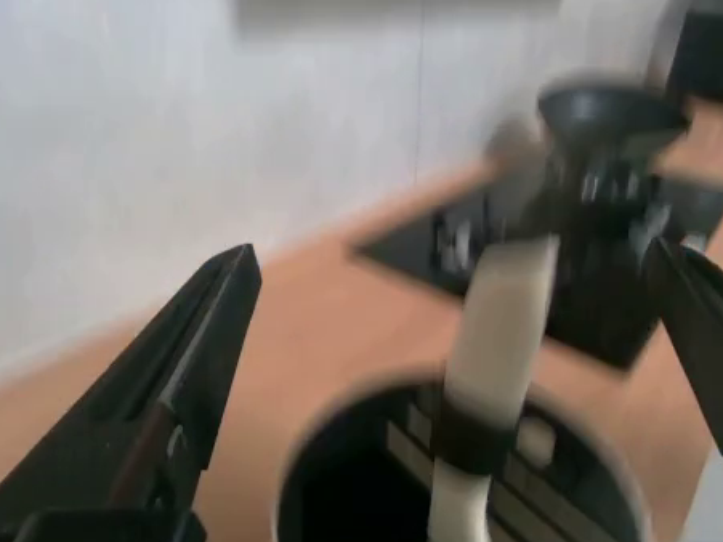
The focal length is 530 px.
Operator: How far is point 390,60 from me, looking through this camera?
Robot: 818 millimetres
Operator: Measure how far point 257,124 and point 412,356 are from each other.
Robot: 350 millimetres
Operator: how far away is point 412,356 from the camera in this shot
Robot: 564 millimetres
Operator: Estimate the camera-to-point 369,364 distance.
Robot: 549 millimetres
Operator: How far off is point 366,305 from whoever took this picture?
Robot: 655 millimetres
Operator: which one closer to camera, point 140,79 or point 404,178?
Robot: point 140,79
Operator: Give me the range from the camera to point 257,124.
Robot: 671 millimetres
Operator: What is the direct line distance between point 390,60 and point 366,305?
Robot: 410 millimetres
